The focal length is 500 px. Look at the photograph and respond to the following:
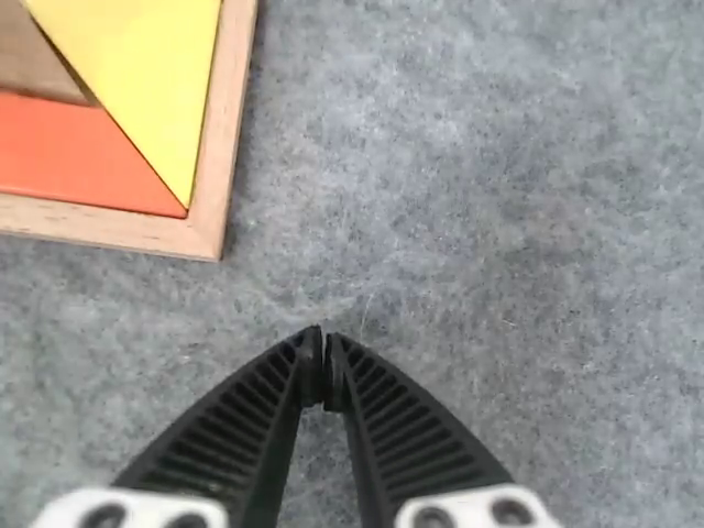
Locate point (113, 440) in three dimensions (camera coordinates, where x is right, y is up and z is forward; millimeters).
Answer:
(-59, -47, 128)

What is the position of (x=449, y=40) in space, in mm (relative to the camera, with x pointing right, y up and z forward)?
(33, 70, 161)

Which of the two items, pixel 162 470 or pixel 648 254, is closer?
pixel 162 470

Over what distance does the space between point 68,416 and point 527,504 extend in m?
0.110

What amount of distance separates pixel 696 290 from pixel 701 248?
0.048 feet

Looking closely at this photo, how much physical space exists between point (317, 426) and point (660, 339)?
0.112 metres

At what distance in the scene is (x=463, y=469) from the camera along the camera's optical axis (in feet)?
0.274

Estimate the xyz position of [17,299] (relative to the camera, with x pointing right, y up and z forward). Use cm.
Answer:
(-8.4, -1.1, 12.8)

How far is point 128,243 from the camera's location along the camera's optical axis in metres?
0.130

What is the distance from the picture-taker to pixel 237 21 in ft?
0.475

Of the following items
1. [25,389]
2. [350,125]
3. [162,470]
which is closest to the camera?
[162,470]

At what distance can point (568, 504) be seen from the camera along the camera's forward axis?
146mm

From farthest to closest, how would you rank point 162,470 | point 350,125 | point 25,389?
point 350,125, point 25,389, point 162,470

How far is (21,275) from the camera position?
0.129 metres

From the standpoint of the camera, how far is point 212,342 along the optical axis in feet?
0.444

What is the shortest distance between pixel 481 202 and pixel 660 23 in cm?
9.8

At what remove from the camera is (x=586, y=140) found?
0.164 m

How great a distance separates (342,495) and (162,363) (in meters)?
0.059

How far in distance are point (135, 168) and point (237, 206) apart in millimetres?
28

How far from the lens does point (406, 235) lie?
149 millimetres

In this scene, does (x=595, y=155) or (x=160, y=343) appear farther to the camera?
(x=595, y=155)

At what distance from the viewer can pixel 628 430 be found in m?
0.153
